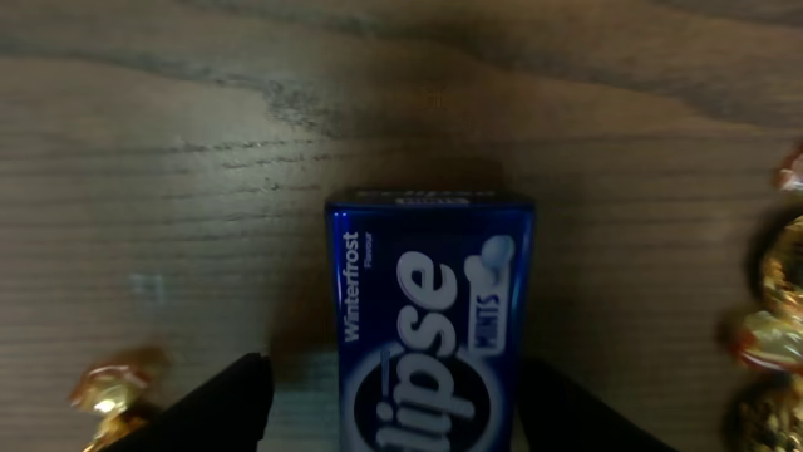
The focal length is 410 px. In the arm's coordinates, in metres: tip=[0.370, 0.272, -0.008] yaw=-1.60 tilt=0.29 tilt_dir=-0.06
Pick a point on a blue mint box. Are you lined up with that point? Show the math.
Blue mint box: pixel (430, 314)
Going straight down, the gripper lands at: (400, 356)
Offset right in the picture ≈ 0.005 m
Offset up in the picture ≈ 0.019 m
Picture right, in the arm's axes = (cos(yaw), sin(yaw)) = (cos(-1.60), sin(-1.60)) = (-0.029, -1.000)
Picture up, in the arm's axes = (-sin(yaw), cos(yaw)) = (1.000, -0.029)
Move = offset right × picture right + offset up × picture up = 0.005 × (-0.029, -1.000) + 0.019 × (1.000, -0.029) = (0.019, -0.006) m
Target = tip + move = (0.370, 0.272) + (0.019, -0.006) = (0.389, 0.266) m
Length of the move = √(0.019² + (-0.006)²) = 0.01992 m
Lined up (within 0.02 m)? 0.01992 < 0.02, so yes
